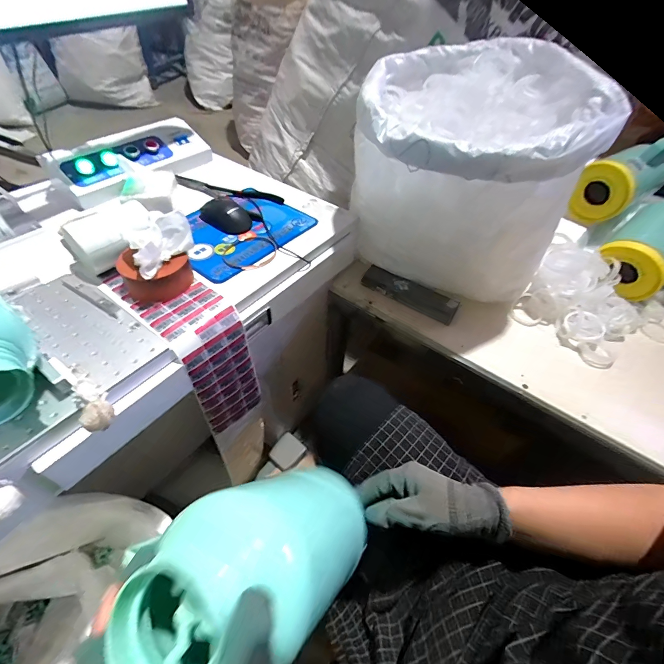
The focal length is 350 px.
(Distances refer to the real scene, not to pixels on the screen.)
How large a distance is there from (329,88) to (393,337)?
0.62 m

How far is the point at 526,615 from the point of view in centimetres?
34.9

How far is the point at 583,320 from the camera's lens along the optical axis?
2.277 ft

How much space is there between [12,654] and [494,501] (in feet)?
3.16

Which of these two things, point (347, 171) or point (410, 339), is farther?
point (347, 171)

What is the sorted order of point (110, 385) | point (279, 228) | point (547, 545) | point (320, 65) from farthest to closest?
point (320, 65), point (279, 228), point (110, 385), point (547, 545)

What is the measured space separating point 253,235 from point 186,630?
1.834 ft

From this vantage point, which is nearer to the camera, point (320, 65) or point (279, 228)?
point (279, 228)

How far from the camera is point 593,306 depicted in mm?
715

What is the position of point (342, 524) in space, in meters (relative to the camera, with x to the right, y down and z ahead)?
(0.011, 0.192, 0.352)

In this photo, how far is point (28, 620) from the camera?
720 millimetres

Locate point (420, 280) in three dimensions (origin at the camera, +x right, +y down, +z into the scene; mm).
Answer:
(175, -103, 702)

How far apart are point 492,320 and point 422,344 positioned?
0.520ft

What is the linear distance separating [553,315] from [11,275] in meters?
0.98

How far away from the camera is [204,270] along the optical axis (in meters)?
0.56

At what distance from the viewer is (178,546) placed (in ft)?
0.71

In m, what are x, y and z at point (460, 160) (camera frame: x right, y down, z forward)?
(0.166, -0.223, 0.458)

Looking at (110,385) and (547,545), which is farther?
(110,385)

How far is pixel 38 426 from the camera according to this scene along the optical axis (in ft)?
1.25

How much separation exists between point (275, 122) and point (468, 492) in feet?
3.29

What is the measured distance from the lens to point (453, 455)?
48.5 cm

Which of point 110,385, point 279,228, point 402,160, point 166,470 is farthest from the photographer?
point 166,470

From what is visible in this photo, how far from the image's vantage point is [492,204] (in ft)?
1.74
